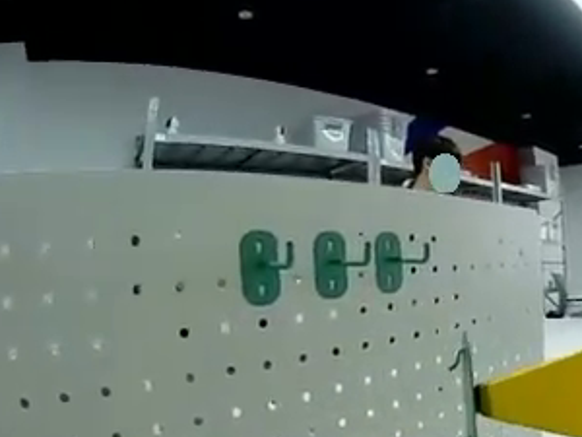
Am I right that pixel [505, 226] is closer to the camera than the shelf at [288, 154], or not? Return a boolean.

True

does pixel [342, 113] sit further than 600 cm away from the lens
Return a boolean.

False

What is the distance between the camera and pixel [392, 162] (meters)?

It's 2.970 m away.

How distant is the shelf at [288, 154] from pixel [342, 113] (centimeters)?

Somewhere around 108.3 cm.

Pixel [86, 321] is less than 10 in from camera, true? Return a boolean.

True

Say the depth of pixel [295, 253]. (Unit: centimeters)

It's roughly 26.3 cm from the lens.

